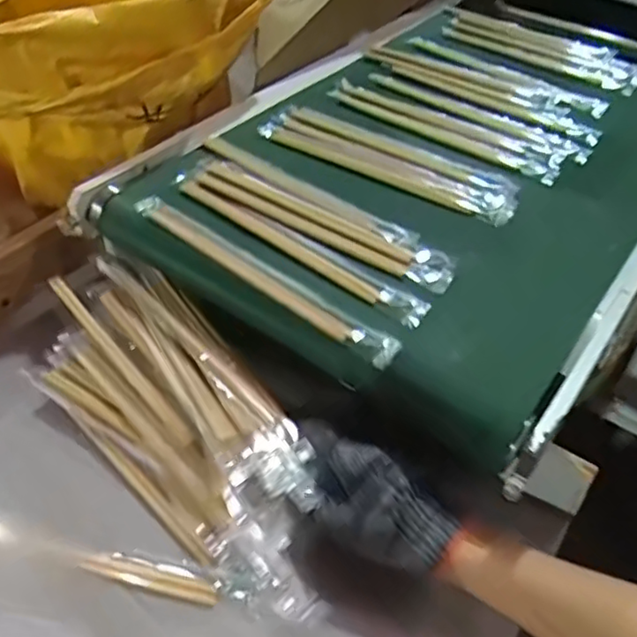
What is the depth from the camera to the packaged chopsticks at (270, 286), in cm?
48.3
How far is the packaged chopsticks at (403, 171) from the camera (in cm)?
60.4
